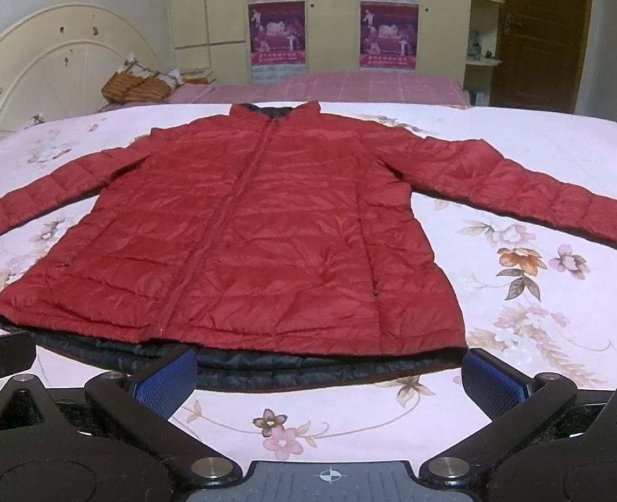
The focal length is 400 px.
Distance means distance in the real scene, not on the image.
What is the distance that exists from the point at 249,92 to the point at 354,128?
1.799 metres

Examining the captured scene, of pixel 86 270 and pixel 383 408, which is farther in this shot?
pixel 86 270

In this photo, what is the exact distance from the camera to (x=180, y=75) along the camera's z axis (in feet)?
8.357

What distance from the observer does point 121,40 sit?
184.9cm

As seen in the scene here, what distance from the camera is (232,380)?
0.274 meters

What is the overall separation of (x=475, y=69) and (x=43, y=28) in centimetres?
287.4

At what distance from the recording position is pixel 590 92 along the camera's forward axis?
8.544ft

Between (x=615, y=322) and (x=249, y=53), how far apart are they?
8.971 ft

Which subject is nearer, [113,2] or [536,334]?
[536,334]

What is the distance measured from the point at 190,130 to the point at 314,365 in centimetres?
55.1

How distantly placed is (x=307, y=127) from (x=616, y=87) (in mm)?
2976

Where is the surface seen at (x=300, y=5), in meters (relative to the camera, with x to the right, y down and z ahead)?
(-0.075, -1.599, 2.292)

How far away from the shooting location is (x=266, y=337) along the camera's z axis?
29.0 cm

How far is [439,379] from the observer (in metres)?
0.270

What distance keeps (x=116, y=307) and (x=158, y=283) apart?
46 millimetres

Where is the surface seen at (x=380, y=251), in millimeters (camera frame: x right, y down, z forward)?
(69, 1, 385)

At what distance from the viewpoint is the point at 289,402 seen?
0.862 feet

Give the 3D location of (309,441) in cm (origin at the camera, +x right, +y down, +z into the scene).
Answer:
(-0.1, 12.1, 23.9)

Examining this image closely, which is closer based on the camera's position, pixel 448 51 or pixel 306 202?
pixel 306 202

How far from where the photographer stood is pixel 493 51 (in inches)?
103.95

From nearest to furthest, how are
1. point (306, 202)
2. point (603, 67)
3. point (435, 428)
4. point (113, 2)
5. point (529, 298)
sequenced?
1. point (435, 428)
2. point (529, 298)
3. point (306, 202)
4. point (113, 2)
5. point (603, 67)

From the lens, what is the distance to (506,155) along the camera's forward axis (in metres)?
0.606

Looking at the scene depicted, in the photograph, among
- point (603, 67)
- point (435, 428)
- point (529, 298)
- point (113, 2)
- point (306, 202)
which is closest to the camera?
point (435, 428)
